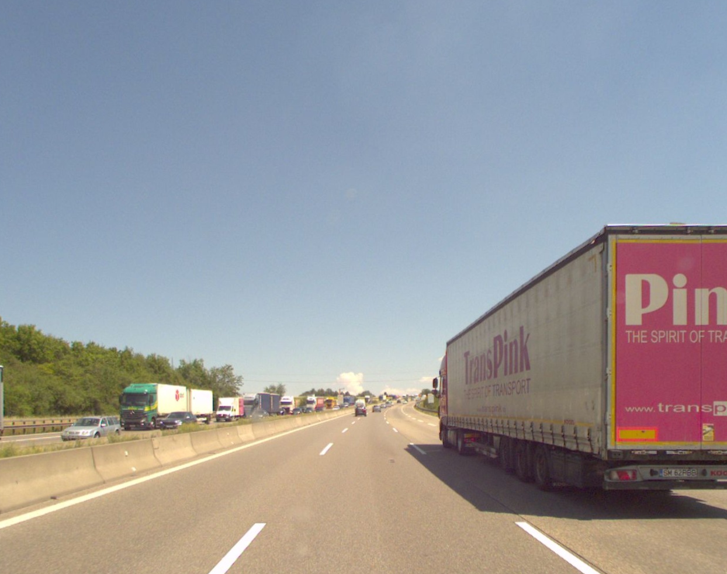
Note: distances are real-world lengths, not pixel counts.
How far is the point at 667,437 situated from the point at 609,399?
3.34ft

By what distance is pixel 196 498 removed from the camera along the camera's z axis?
9.26m

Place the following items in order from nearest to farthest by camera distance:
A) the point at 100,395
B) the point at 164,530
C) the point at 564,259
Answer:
the point at 164,530, the point at 564,259, the point at 100,395

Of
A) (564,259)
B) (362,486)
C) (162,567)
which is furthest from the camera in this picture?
(362,486)

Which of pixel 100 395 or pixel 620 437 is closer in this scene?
pixel 620 437

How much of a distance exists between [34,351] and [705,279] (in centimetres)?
7884

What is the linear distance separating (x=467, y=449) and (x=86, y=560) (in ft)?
43.9

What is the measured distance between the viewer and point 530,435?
10.9 m

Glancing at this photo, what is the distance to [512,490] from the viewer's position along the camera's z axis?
395 inches

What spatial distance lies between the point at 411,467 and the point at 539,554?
895 centimetres

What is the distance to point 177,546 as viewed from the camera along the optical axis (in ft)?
19.4

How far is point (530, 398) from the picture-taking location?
1101 centimetres

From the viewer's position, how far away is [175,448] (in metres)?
16.6

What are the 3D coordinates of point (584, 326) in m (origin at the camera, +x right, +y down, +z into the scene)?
(3.33, 0.63, 8.68)

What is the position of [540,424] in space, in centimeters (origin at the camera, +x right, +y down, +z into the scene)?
(327, 252, 1023)

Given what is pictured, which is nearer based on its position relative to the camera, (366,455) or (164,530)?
(164,530)

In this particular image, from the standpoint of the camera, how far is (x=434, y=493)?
9.81 meters

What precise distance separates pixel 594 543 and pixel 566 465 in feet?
10.3

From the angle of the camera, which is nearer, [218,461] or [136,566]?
[136,566]

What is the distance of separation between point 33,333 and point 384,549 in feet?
261

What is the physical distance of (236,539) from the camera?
6246mm

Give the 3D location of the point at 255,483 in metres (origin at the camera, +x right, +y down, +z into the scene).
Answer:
(-2.28, 4.07, 11.36)

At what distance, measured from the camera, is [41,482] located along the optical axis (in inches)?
370
